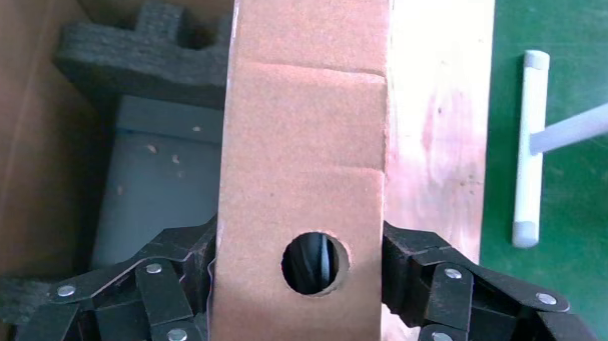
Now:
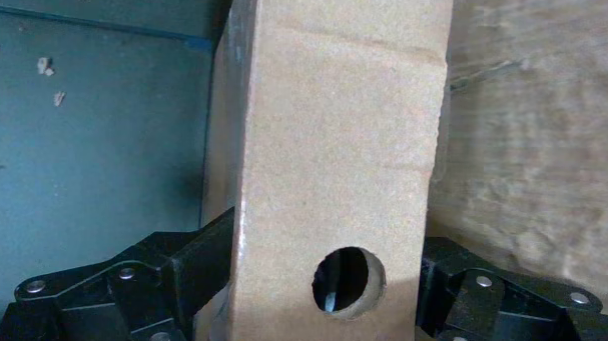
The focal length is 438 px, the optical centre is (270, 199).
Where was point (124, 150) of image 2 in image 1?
[192, 207]
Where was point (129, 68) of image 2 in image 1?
[199, 170]
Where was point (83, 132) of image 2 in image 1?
[175, 197]
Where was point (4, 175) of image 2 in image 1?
[138, 213]
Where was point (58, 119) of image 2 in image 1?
[165, 190]
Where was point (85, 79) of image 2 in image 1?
[179, 173]
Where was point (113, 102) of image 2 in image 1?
[190, 184]
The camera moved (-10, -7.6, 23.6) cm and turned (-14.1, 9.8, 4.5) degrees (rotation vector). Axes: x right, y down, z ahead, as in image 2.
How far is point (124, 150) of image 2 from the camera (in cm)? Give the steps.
Match in image 1: (192, 207)
Lens distortion: small
With the camera's turn undone = (192, 207) rotated by (14.1, -9.8, -4.5) degrees = (105, 105)
Shift in y = 105 - 150 = -45 px
Pixels from centre = 105 - 199 = -94 px
Depth = (focal length × move down - pixels from centre × move ahead) / shift = (438 × (-7.6) - (-94) × 23.6) / (-45) = (-3328.8 - (-2218.4)) / (-45) = -1110.4 / (-45) = 24.7 cm
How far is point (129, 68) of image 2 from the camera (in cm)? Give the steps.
Match in image 1: (199, 170)
Lens distortion: small
With the camera's turn undone = (199, 170) rotated by (14.1, -9.8, -4.5) degrees = (107, 63)
Shift in x = 107 - 129 = -22 px
Pixels from centre = 107 - 270 = -163 px
Depth = (focal length × move right - pixels from centre × move ahead) / shift = (438 × (-10) - (-163) × 23.6) / (-22) = (-4380 - (-3846.8)) / (-22) = -533.2 / (-22) = 24.2 cm
